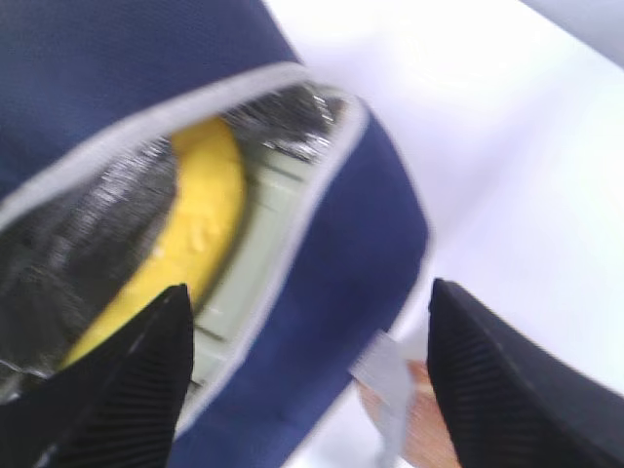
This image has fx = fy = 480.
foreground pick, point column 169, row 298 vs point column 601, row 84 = Point column 169, row 298.
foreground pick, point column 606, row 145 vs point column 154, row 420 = Point column 154, row 420.
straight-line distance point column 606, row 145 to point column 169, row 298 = 34.4 centimetres.
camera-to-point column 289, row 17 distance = 39.6 centimetres.
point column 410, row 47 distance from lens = 37.8 centimetres.
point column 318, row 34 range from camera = 39.0 centimetres.
